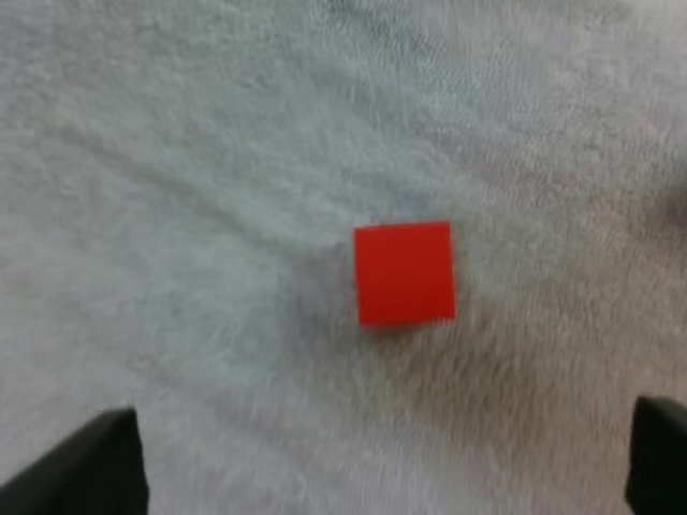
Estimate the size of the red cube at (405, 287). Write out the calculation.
Physical size ≈ 4.2 cm
Edge pixels: (402, 223), (408, 325)
Size in pixels = √((408 - 402)² + (325 - 223)²) = 102 px
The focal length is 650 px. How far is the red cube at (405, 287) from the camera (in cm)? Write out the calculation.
Distance from the camera = focal length × physical size / size in pixels = 650 × 4.2 / 102 = 26.8 cm
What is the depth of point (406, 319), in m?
0.267
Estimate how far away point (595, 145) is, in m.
0.305
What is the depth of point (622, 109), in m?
0.305
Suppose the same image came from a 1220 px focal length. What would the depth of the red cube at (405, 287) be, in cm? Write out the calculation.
Distance from the camera = focal length × physical size / size in pixels = 1220 × 4.2 / 102 = 50.2 cm
